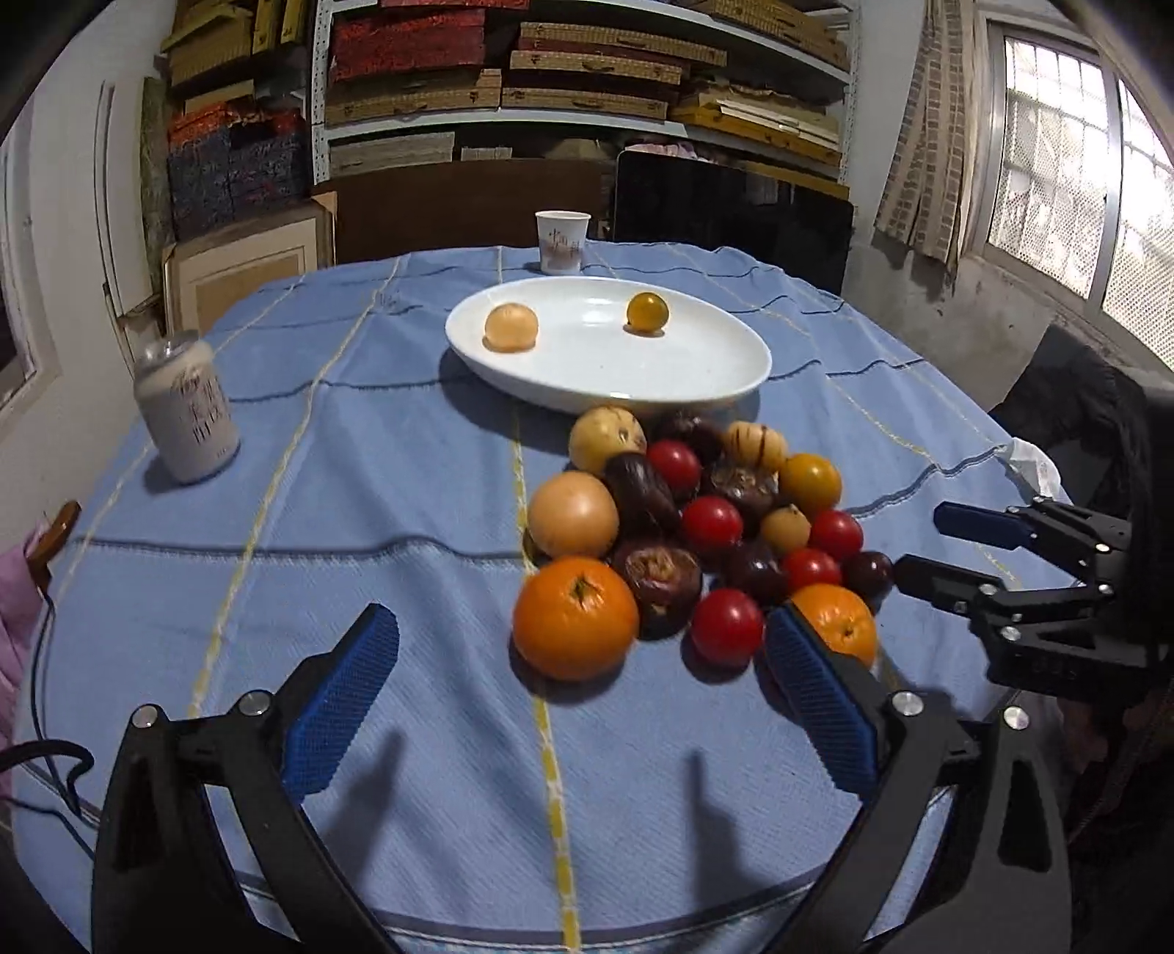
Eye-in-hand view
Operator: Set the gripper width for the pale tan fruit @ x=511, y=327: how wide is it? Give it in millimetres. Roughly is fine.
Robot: 42 mm
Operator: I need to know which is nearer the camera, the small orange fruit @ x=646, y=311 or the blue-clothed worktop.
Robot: The blue-clothed worktop
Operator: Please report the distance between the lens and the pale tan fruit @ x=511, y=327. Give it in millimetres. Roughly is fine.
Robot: 331 mm
